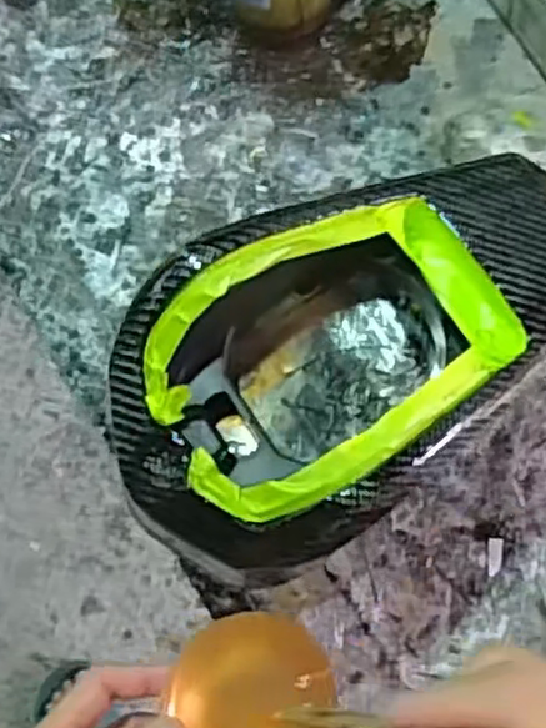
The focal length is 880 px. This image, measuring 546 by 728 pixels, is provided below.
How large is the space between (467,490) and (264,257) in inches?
10.87

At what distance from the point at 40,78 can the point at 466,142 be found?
1.189 ft

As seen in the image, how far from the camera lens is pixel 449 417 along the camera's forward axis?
42.6 centimetres

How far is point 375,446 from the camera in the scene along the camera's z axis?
1.351ft

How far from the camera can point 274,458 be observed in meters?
0.455

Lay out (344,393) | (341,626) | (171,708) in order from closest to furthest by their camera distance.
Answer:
(171,708) → (344,393) → (341,626)

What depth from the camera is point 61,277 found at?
2.288 feet

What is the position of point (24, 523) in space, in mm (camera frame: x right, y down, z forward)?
(-378, 243, 1351)

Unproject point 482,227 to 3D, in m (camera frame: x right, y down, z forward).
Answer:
(0.115, -0.075, 0.481)

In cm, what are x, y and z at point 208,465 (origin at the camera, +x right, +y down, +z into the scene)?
(-3.2, 5.0, 43.6)

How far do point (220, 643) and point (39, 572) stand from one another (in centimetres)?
100.1

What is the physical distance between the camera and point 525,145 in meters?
0.663

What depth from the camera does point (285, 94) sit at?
73.9 cm

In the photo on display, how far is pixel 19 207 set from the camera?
2.361 ft

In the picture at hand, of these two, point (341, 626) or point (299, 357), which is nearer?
point (299, 357)

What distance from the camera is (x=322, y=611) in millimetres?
613

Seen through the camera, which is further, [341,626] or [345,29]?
[345,29]

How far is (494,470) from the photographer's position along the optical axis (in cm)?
63.3

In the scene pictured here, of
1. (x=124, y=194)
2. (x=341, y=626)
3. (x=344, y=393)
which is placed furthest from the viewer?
(x=124, y=194)

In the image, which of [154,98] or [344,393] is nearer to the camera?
[344,393]

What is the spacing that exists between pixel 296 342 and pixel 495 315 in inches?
4.41

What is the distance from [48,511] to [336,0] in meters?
0.901

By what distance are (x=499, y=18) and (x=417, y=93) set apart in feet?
0.327
